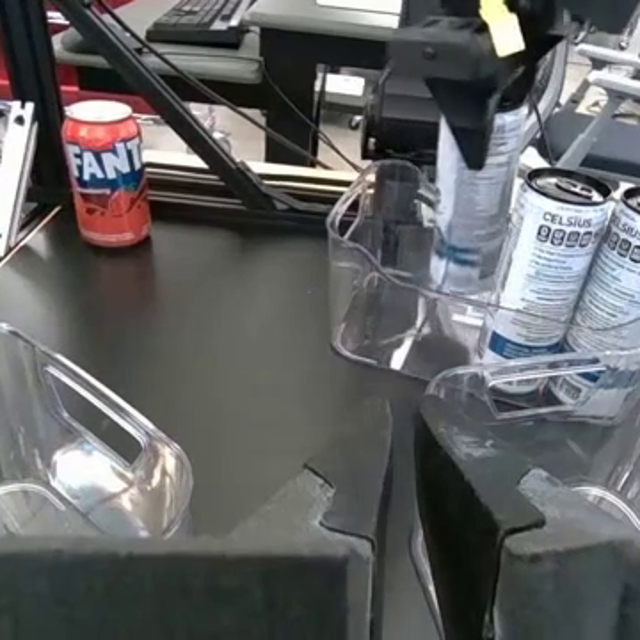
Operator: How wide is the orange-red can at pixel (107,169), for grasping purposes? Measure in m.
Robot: 0.063 meters.
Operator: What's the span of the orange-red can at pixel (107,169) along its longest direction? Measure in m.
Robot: 0.130 meters.
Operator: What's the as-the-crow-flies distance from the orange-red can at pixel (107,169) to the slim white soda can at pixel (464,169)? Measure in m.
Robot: 0.311 meters.
